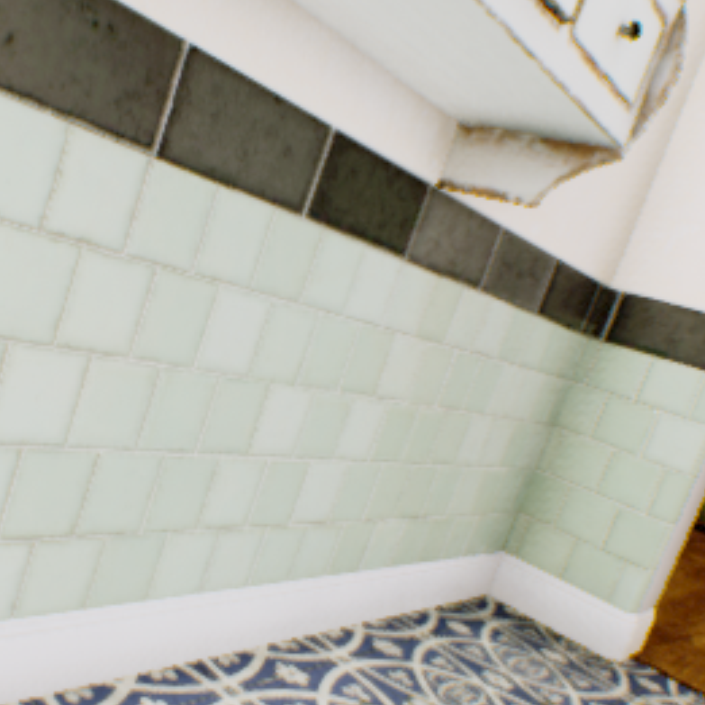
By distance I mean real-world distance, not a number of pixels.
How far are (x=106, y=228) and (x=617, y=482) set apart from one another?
2193 millimetres

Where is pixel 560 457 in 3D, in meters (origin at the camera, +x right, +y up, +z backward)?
(0.67, -0.36, -3.09)

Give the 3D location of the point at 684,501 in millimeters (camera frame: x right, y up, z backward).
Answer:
(998, -471, -2919)

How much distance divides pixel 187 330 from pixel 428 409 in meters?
0.98

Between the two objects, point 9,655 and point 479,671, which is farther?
point 479,671

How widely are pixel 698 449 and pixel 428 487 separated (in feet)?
3.08

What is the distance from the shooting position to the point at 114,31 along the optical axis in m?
1.17

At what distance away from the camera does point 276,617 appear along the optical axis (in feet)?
6.63

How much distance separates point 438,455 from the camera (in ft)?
8.08

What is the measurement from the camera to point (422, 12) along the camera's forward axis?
132 cm

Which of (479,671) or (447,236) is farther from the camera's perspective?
(479,671)

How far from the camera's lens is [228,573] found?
5.95 feet

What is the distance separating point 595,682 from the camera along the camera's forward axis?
266 centimetres

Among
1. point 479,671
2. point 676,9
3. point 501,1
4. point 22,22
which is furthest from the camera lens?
point 479,671

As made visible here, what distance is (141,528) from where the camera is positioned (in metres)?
1.54

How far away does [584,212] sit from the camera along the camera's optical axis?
106 inches

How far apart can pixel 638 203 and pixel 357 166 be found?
5.20 feet

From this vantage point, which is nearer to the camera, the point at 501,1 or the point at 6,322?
the point at 6,322

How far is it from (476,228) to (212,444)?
36.5 inches

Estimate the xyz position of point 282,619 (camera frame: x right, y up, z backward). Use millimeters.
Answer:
(-177, -642, -2044)

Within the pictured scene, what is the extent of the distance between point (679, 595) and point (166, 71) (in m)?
3.83

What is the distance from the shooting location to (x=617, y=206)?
2896 millimetres

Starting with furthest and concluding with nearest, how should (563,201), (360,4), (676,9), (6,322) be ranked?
(563,201), (676,9), (360,4), (6,322)
